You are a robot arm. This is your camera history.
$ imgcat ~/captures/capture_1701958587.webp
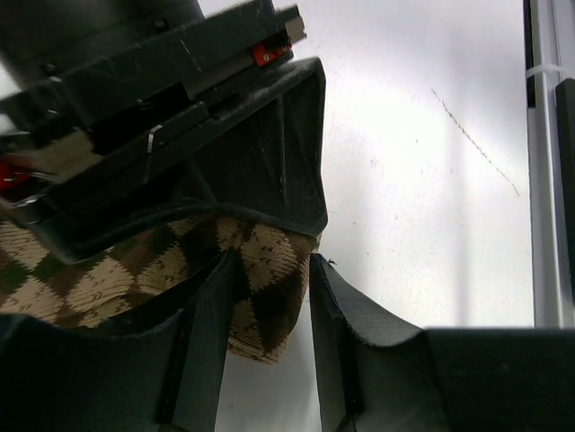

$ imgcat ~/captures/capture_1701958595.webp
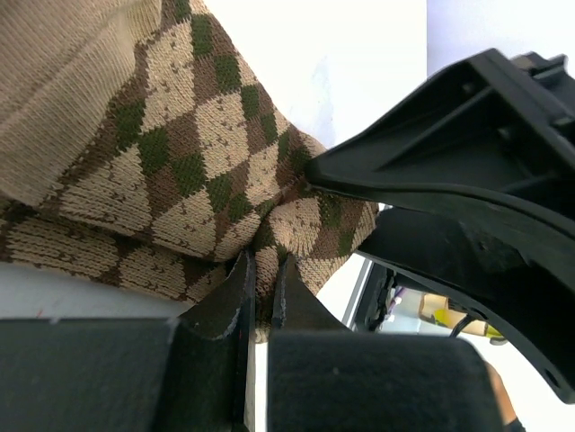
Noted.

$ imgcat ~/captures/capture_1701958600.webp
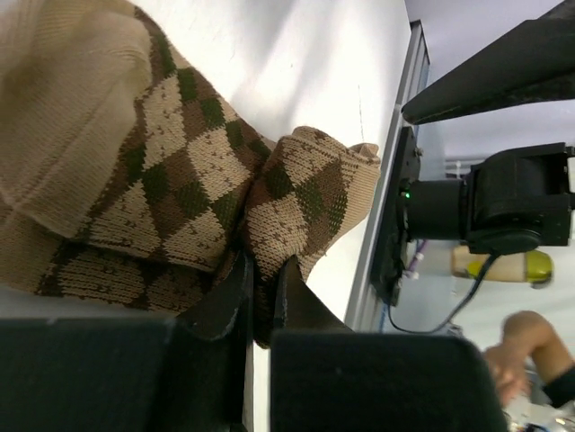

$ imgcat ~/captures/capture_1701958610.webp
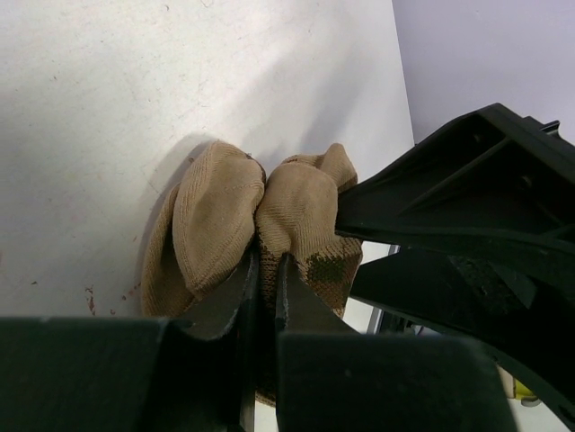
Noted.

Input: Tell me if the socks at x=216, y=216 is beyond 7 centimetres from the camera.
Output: yes
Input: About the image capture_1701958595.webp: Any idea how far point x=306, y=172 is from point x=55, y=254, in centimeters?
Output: Between point x=306, y=172 and point x=55, y=254, the distance is 10.5 centimetres.
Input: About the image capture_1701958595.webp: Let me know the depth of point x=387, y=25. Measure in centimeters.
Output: In camera coordinates, point x=387, y=25 has a depth of 29.0 centimetres.
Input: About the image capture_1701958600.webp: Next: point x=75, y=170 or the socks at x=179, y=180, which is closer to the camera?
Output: In the comparison between point x=75, y=170 and the socks at x=179, y=180, the closer to the camera is point x=75, y=170.
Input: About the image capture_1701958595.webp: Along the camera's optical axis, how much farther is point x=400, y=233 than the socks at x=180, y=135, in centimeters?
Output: The distance from the camera to point x=400, y=233 exceeds that to the socks at x=180, y=135 by 7.7 centimetres.
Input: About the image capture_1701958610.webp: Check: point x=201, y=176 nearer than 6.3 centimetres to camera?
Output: no
